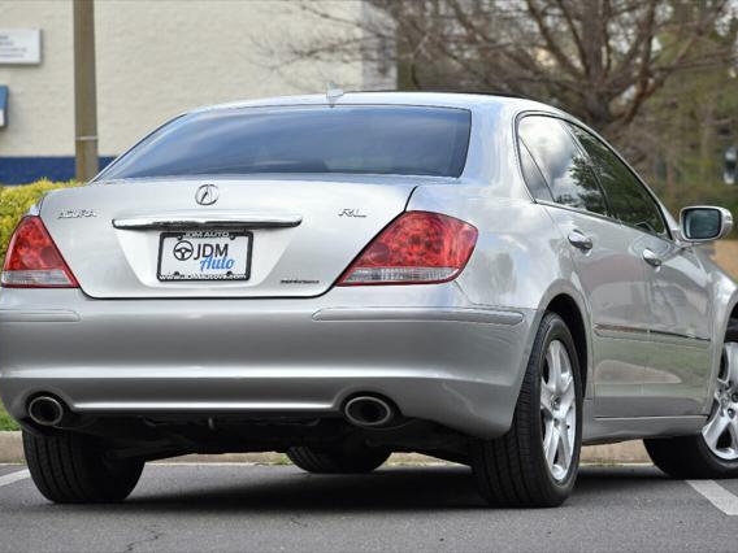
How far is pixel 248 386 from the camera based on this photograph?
6.49 m

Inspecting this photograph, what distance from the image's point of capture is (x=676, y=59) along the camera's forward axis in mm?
28637

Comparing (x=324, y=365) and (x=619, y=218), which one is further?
(x=619, y=218)

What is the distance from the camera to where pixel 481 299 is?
656 centimetres

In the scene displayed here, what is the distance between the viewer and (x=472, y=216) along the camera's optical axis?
665 cm

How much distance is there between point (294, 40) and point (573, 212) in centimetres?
3017

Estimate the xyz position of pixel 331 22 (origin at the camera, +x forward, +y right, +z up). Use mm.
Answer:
(37351, -709, 4865)

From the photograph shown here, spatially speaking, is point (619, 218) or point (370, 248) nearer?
point (370, 248)

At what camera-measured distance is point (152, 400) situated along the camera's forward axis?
6.64 meters

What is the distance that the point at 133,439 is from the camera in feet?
23.3

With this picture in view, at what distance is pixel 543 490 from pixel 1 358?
198 cm

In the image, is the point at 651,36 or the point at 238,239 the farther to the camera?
the point at 651,36

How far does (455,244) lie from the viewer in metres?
6.51

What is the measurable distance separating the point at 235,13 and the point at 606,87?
12.1m

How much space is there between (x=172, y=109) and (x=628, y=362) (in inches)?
1237

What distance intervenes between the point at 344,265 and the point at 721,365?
10.3 feet

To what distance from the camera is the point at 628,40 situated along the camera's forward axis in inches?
1133

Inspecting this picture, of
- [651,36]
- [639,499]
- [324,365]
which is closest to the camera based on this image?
[324,365]

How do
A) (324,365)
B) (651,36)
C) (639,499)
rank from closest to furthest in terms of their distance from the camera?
(324,365) → (639,499) → (651,36)

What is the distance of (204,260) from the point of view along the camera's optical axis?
658 centimetres

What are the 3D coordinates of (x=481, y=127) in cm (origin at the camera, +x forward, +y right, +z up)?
(726, 42, 55)

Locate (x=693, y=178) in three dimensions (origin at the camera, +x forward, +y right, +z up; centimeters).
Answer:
(5015, 835, 253)

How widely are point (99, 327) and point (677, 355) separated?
2.78 metres
